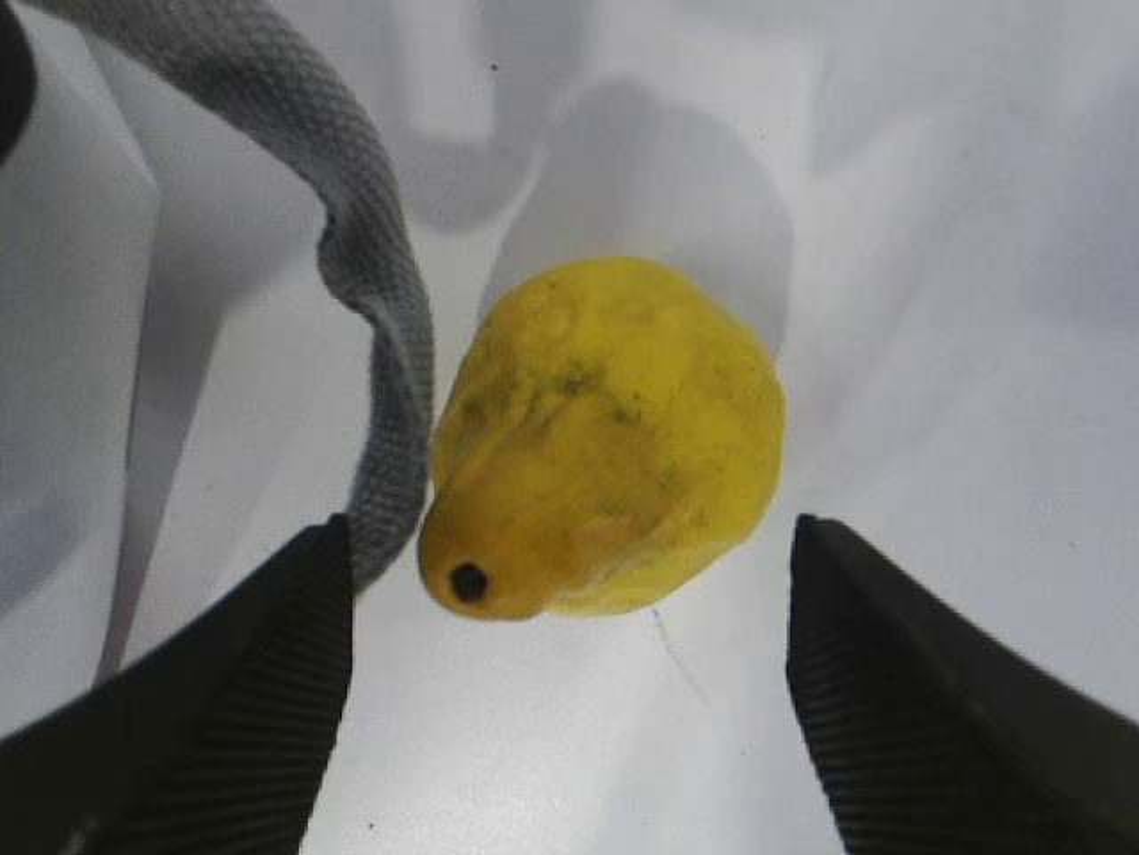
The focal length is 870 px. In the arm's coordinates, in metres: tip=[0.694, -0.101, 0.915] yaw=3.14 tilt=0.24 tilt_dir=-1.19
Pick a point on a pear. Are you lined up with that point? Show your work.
Pear: pixel (605, 447)
Where the gripper would land: (575, 518)
Error right in the image ≈ 0.004 m
Error up in the image ≈ 0.009 m
Image right, in the arm's axes = (cos(yaw), sin(yaw)) = (cos(3.14), sin(3.14)) = (-1.000, 0.002)
Image up, in the arm's axes = (-sin(yaw), cos(yaw)) = (-0.002, -1.000)
Move = error right × image right + error up × image up = 0.004 × (-1.000, 0.002) + 0.009 × (-0.002, -1.000) = (-0.004, -0.009) m
Target = tip + move = (0.694, -0.101) + (-0.004, -0.009) = (0.690, -0.110) m
Distance to move = √((-0.004)² + (-0.009)²) = 0.010 m
Lined up (within 0.02 m)? 0.010 < 0.02, so yes
